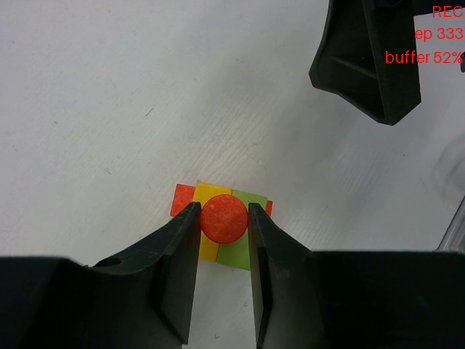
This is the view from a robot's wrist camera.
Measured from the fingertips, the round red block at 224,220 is 4 mm away.
